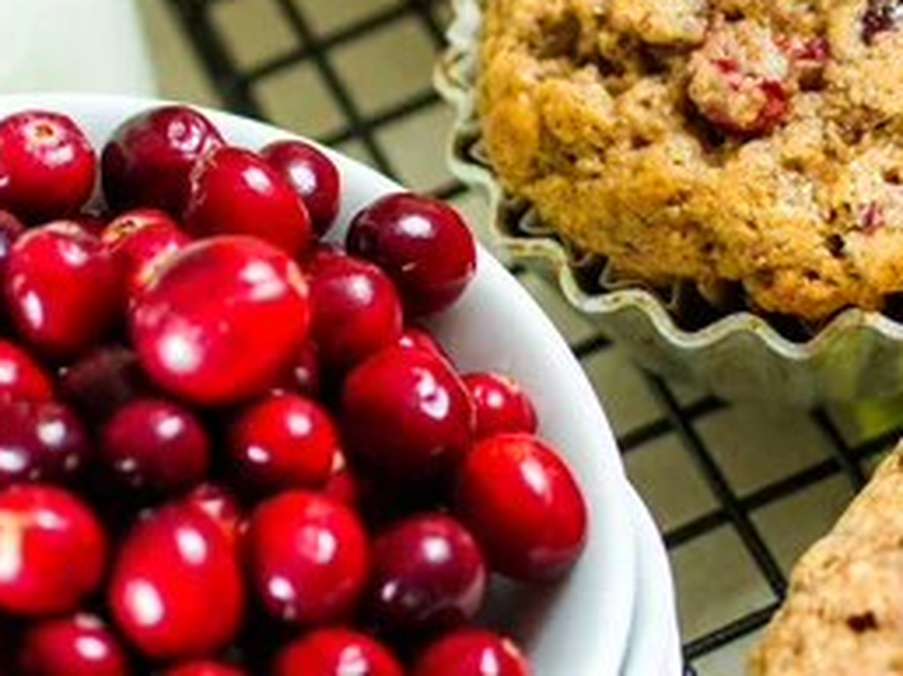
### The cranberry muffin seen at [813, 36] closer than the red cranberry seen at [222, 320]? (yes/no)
no

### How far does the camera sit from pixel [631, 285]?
Roughly 40.0 centimetres.

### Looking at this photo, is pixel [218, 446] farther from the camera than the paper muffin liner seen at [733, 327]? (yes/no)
no

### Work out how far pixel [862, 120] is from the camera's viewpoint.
Looks like 39.1 centimetres.

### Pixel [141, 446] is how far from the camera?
It's about 32.8 centimetres away.

